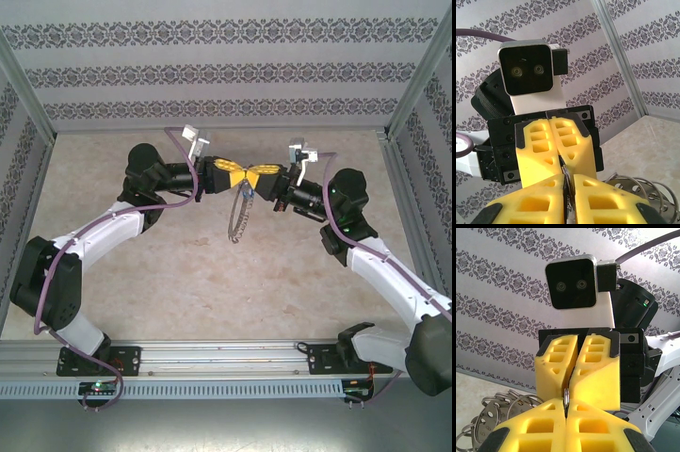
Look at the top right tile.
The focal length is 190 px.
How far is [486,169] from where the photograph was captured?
271 millimetres

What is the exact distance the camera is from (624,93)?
872 mm

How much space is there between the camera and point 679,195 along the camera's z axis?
43.7 cm

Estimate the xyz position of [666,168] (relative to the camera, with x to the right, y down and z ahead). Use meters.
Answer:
(0.285, 0.163, 0.529)

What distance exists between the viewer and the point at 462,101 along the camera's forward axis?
2.216 feet

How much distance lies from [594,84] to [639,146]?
0.322 meters

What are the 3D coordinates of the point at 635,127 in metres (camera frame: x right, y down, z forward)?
(0.297, 0.067, 0.805)

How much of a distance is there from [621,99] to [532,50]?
0.773 m

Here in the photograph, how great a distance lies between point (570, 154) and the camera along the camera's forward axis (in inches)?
4.41

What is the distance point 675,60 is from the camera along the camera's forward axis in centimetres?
60.4

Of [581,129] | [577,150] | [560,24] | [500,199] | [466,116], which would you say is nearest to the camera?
[500,199]

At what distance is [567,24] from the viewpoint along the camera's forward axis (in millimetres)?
745

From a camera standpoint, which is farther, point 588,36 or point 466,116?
point 588,36

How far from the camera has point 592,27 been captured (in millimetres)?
777

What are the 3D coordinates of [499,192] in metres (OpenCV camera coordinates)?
(-0.285, 0.331, 0.758)

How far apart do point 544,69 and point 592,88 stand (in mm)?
673

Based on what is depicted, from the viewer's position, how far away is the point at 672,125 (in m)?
0.690

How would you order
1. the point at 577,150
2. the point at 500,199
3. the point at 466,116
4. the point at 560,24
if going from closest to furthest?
1. the point at 500,199
2. the point at 577,150
3. the point at 466,116
4. the point at 560,24

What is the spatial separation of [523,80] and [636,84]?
2.559ft

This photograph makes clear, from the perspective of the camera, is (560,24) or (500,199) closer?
(500,199)

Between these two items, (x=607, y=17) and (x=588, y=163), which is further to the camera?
(x=607, y=17)

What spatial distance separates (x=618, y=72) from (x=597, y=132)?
0.715 m

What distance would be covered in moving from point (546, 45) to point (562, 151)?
0.295 feet
